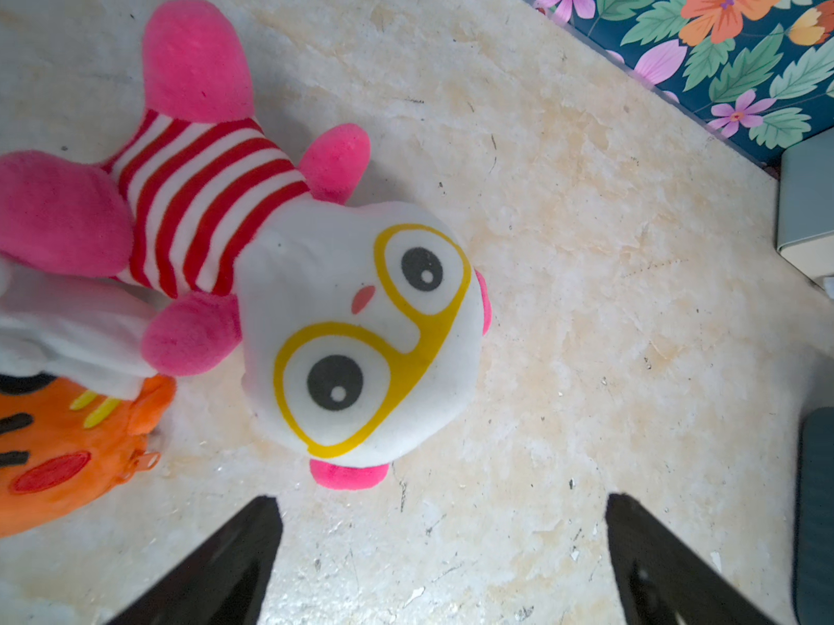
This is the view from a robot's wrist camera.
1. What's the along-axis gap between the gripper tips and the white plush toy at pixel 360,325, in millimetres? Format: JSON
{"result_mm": 57}
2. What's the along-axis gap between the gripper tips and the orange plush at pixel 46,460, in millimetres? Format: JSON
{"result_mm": 25}
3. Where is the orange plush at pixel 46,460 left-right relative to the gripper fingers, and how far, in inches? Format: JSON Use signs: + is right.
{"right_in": -5.6}
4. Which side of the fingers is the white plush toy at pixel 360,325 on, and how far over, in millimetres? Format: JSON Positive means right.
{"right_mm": -35}
